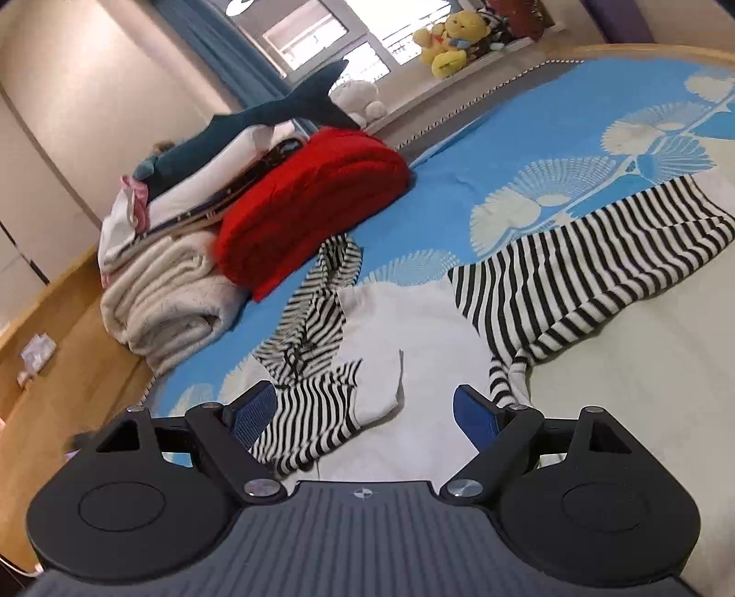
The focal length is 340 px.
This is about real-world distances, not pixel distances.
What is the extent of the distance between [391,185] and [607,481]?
86.5cm

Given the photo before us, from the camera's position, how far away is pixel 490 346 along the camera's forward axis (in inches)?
13.35

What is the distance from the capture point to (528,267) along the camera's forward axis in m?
0.378

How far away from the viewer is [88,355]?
3.221 ft

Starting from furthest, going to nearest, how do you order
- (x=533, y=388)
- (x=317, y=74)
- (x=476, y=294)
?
(x=317, y=74)
(x=476, y=294)
(x=533, y=388)

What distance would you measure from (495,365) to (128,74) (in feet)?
5.883

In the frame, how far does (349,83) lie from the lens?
117.8 centimetres

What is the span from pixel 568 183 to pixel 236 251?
0.807m

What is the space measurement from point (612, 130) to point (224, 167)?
0.966 metres

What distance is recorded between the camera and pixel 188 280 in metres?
0.981

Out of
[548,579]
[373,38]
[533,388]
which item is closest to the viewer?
[548,579]

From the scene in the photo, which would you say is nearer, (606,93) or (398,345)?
(398,345)

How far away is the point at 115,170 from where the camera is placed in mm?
1251

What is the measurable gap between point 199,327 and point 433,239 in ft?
2.605

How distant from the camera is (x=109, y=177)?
4.153 ft

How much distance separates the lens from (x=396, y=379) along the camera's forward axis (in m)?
0.393

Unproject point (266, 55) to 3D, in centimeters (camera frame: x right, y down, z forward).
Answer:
(-61.6, -157.7, 164.9)

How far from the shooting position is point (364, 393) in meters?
0.411

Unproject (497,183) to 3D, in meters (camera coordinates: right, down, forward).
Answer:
(0.244, -0.235, 0.578)

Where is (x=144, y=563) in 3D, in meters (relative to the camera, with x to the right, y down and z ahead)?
(-0.033, 0.038, 0.033)

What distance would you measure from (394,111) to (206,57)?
128.9 cm

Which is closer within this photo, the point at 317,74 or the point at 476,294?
the point at 476,294

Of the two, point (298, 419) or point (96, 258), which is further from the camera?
point (96, 258)
